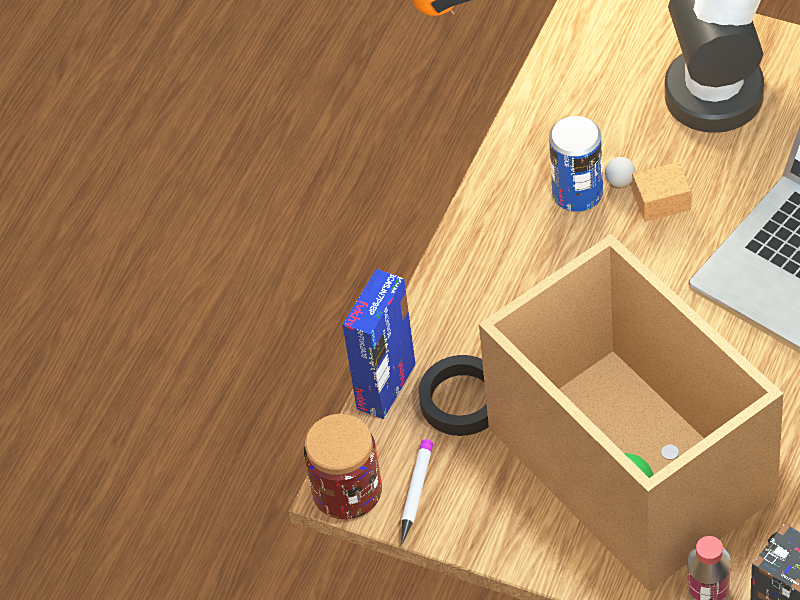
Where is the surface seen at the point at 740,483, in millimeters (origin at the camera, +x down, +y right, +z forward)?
(212, 393, 3121)

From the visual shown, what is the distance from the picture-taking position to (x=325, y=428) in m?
3.189

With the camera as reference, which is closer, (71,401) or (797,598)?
(797,598)

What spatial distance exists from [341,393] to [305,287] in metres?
0.223

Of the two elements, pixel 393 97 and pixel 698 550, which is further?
pixel 393 97

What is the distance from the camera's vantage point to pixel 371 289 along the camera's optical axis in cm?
321.9

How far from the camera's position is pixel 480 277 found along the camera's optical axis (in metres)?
3.443

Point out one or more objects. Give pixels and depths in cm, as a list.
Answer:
- bottle (709,570): 307.2 cm
- ball (619,171): 348.1 cm

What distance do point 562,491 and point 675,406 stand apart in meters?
0.189

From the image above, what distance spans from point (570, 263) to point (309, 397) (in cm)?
120.7

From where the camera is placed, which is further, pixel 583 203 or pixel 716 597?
pixel 583 203

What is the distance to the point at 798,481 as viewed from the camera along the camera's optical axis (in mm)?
3226

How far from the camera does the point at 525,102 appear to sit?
360.9 cm

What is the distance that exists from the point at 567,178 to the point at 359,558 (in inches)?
36.36

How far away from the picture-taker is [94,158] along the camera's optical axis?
15.223 ft

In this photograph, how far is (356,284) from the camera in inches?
174.59

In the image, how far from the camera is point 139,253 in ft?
14.795

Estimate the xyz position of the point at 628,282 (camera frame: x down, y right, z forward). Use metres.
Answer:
(-0.021, 0.270, 3.196)
